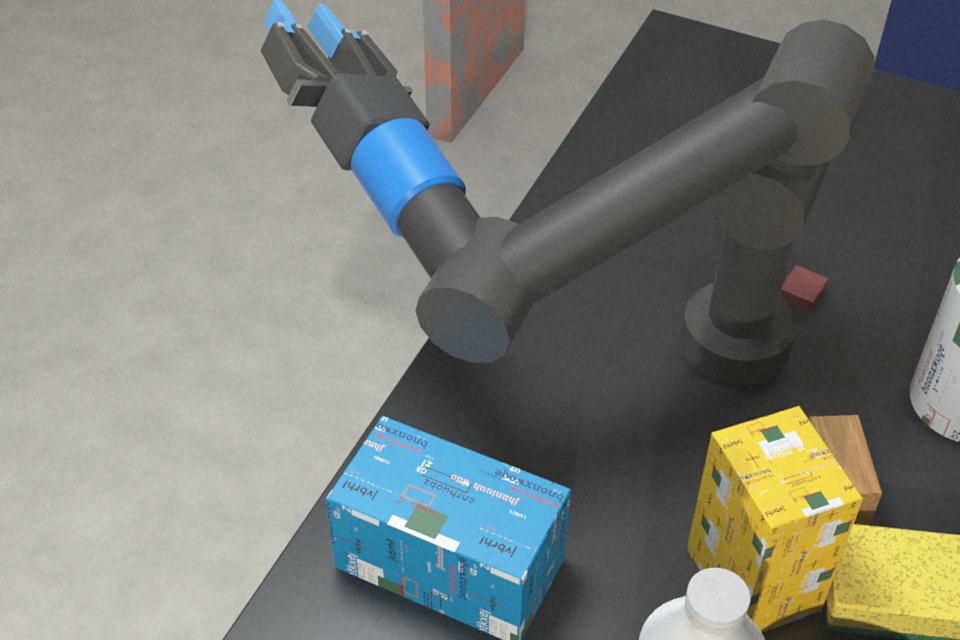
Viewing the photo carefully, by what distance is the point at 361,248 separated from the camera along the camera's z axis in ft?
6.663

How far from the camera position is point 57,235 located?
6.712 ft

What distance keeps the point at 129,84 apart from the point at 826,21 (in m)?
1.707

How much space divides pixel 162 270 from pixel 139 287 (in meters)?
0.045

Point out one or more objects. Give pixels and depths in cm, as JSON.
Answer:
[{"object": "block", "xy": [803, 289], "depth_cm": 102.3}]

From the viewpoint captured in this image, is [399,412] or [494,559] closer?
[494,559]

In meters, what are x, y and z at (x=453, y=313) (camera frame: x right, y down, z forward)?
(-0.016, -0.004, 0.800)

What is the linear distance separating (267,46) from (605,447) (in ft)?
1.186

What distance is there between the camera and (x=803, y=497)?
75.7cm

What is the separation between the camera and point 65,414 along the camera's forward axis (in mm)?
1808

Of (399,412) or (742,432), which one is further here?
(399,412)

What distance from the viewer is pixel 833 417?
904 mm

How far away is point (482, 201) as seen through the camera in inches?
82.87

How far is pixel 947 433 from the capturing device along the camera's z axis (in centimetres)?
93.4

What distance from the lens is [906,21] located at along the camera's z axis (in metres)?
2.203

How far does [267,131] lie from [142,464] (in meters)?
0.691

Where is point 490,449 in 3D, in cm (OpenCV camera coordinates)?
(0.7, 9.0, 93.4)

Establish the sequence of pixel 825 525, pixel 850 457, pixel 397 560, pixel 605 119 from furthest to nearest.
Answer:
1. pixel 605 119
2. pixel 850 457
3. pixel 397 560
4. pixel 825 525
